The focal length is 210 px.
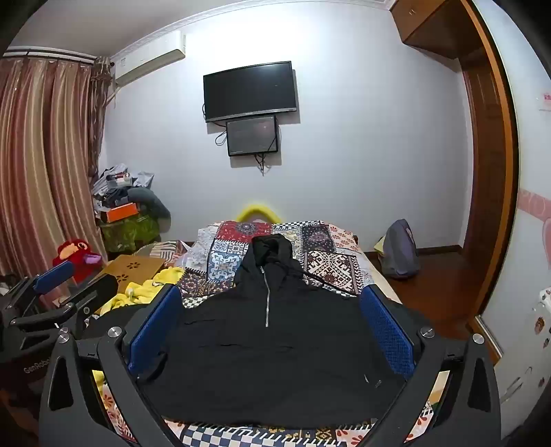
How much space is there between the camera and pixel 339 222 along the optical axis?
5.628 feet

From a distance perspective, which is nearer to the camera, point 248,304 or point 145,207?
point 248,304

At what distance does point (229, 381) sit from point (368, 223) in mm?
1701

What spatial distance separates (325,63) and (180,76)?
1280 millimetres

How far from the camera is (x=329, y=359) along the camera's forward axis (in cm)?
35.8

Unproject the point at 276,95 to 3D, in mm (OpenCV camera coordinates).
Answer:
(73, -1020, 1386)

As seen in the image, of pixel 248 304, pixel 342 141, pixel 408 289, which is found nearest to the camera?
pixel 248 304

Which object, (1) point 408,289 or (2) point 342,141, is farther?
(2) point 342,141

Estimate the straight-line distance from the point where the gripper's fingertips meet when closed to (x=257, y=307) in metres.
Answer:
0.441

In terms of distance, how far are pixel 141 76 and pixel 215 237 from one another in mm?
2015

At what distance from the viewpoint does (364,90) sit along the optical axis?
4.335ft

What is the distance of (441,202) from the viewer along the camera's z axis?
1.504m

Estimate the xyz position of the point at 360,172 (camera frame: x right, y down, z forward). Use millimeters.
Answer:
(763, -455, 1556)

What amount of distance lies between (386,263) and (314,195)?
31.78 inches

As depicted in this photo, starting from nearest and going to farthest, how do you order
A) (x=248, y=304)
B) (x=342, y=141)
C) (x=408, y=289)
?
(x=248, y=304) → (x=408, y=289) → (x=342, y=141)

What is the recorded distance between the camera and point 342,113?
1.422m

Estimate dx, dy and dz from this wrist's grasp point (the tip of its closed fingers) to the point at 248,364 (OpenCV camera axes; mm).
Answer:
(-39, 233, 223)

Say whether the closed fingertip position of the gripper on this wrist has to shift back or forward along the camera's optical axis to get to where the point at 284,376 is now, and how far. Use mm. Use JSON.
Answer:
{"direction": "forward", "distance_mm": 190}

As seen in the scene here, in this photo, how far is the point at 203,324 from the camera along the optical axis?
18.95 inches

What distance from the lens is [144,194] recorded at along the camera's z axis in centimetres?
161.2

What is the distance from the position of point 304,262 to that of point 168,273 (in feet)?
1.781

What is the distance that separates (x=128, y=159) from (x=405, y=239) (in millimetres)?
2698

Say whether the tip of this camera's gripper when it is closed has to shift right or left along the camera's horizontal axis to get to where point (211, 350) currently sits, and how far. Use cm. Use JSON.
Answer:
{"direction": "left", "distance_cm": 12.2}

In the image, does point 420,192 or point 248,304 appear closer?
point 248,304

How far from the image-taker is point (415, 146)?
1399 millimetres

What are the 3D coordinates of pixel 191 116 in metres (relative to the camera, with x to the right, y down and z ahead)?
(-0.657, -0.973, 1.577)

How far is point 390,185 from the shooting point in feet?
5.086
